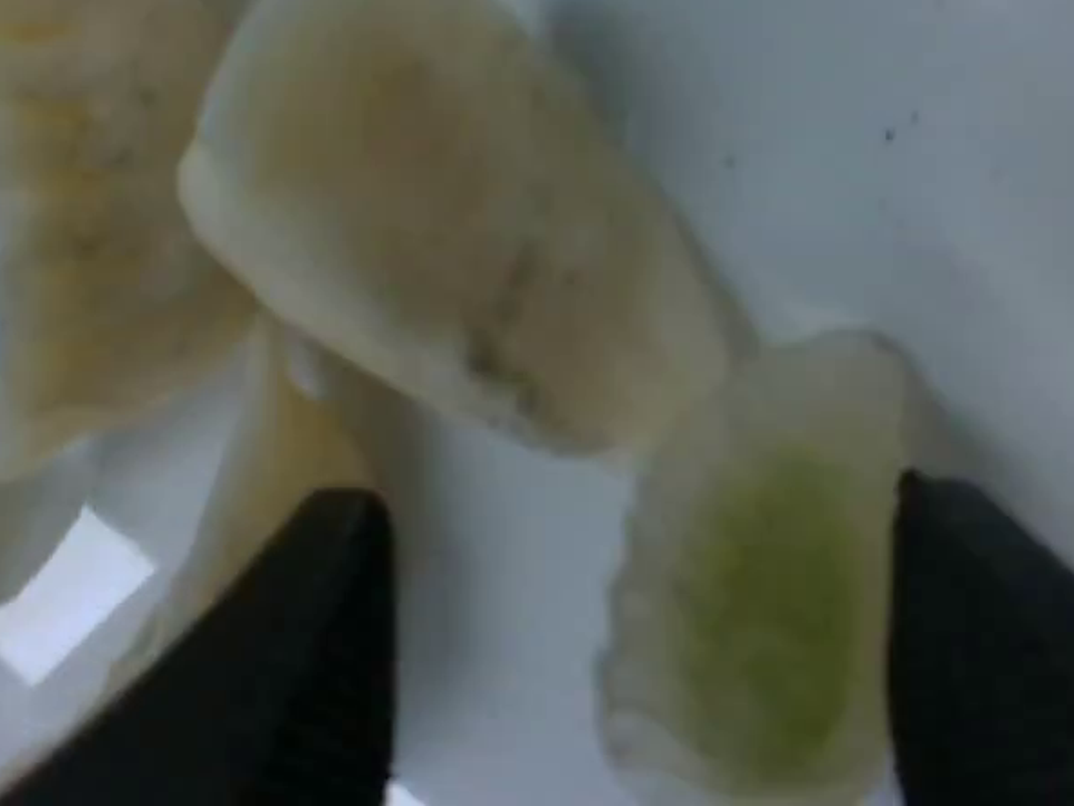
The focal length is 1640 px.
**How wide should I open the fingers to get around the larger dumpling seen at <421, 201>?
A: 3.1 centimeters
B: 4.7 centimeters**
A

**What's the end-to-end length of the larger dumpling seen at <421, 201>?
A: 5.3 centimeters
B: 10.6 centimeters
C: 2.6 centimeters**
A

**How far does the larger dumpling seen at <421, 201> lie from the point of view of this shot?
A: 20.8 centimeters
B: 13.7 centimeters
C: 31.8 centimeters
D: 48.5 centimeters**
B

